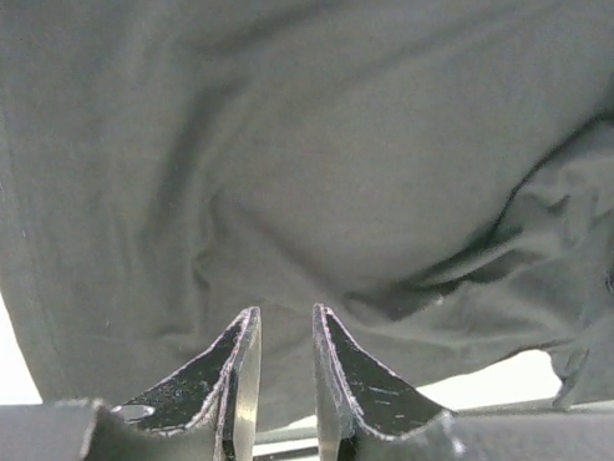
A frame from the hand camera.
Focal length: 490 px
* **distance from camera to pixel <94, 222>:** 29.2 cm
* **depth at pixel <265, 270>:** 34.2 cm
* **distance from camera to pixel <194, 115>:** 28.7 cm
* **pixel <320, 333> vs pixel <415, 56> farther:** pixel <415, 56>
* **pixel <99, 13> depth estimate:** 25.2 cm
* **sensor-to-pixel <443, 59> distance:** 32.2 cm
